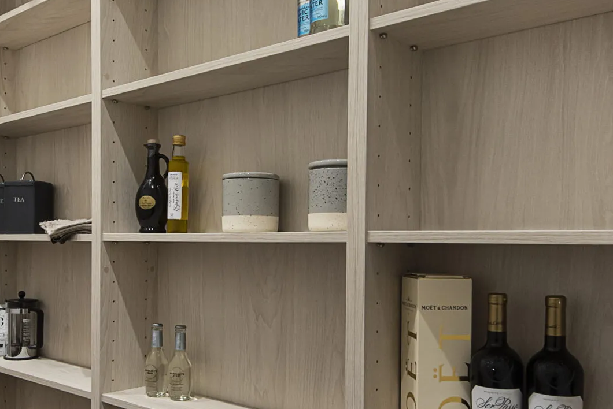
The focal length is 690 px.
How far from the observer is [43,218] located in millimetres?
2214

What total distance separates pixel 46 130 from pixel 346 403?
1544 mm

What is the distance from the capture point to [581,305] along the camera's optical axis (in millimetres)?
1211

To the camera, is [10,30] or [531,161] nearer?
[531,161]

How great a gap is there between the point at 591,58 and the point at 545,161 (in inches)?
7.2

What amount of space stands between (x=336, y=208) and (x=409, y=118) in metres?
0.22

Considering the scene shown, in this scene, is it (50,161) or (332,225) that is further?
(50,161)

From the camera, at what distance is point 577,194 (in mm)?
1233

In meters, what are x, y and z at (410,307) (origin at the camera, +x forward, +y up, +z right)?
(1.27, -0.19, 0.18)

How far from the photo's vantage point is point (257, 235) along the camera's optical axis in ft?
4.65

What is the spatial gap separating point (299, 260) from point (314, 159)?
0.23 meters

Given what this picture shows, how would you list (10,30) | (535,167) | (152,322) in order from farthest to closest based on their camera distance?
(10,30) → (152,322) → (535,167)

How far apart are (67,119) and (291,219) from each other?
91 cm

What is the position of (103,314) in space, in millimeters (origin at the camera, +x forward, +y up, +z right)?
(1730, -288, -531)

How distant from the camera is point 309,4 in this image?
1459 millimetres

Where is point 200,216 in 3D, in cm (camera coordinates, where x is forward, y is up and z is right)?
(181, -4, -29)

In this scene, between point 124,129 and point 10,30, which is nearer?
point 124,129

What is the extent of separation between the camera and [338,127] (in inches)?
60.9

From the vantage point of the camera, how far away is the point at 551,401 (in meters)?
1.11

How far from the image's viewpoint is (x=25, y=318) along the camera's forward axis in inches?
88.4

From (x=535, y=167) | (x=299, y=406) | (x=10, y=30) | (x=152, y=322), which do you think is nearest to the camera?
(x=535, y=167)

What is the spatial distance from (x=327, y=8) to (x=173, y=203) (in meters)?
0.59

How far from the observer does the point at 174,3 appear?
1.90 metres
